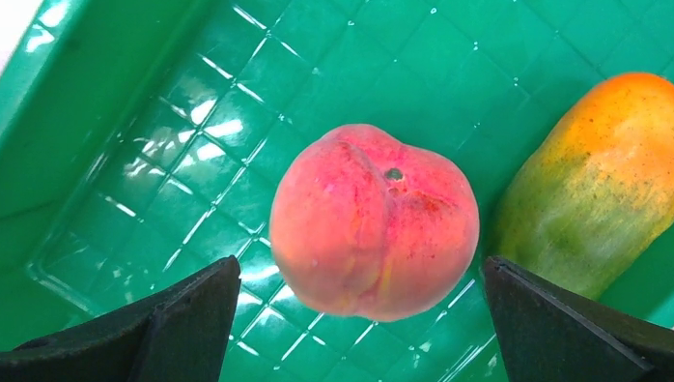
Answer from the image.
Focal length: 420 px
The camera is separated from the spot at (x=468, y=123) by 19.6 centimetres.
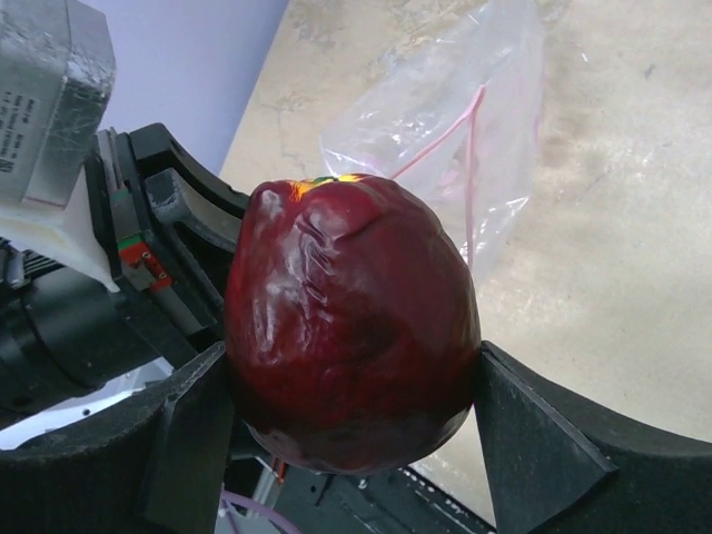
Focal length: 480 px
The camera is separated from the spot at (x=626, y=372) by 33.4 centimetres.
